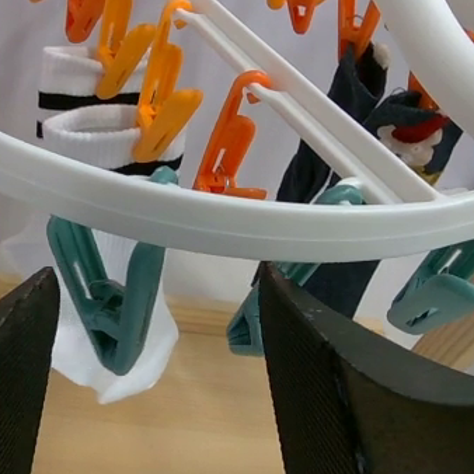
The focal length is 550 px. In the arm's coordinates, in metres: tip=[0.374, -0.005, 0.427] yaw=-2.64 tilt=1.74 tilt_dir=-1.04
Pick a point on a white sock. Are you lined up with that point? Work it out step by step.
White sock: pixel (111, 142)
Spot straight below the gripper: (156, 280)
Gap right in the picture ≈ -0.017 m
Gap up in the picture ≈ 0.120 m
Picture right, in the arm's axes = (cos(yaw), sin(yaw)) = (cos(-2.64), sin(-2.64)) = (-0.877, -0.481)
Picture up, in the arm's axes = (-sin(yaw), cos(yaw)) = (0.481, -0.877)
Move = gap right × picture right + gap up × picture up = -0.017 × (-0.877, -0.481) + 0.120 × (0.481, -0.877) = (0.073, -0.097) m
Goal = tip + move = (0.374, -0.005) + (0.073, -0.097) = (0.447, -0.102) m
Length of the move = √(0.073² + (-0.097)²) = 0.121 m
Lined up (within 0.02 m)? 0.121 ≥ 0.02, so no
